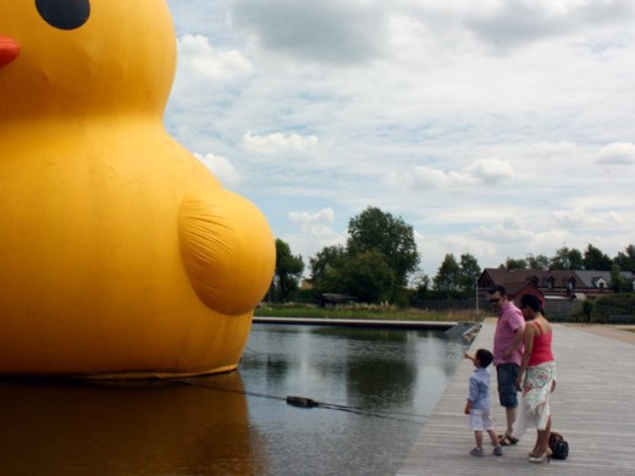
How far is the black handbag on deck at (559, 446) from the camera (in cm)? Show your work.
Edge pixels: (558, 433), (558, 460)
Real size: about 20.8 cm
Apparent size = 460 - 433 = 27 px
Focal length: about 780 px
Depth = focal length * real size / apparent size = 780 * 20.8 / 27 = 600.9 cm
